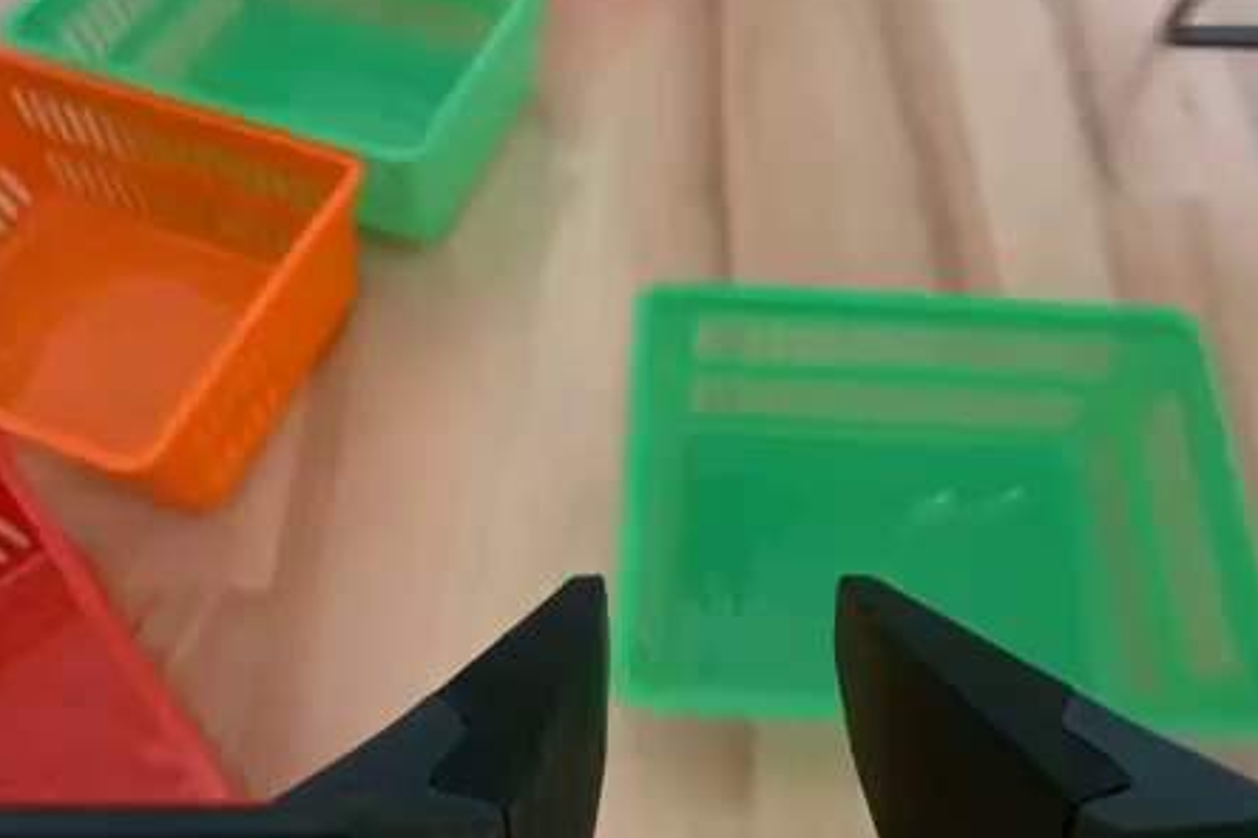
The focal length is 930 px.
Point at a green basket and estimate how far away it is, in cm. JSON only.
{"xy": [966, 447], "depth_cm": 28.5}
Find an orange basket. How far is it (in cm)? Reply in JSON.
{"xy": [58, 248], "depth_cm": 31.3}
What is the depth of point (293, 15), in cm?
36.2
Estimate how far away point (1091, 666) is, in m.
0.258
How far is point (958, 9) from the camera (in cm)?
37.7
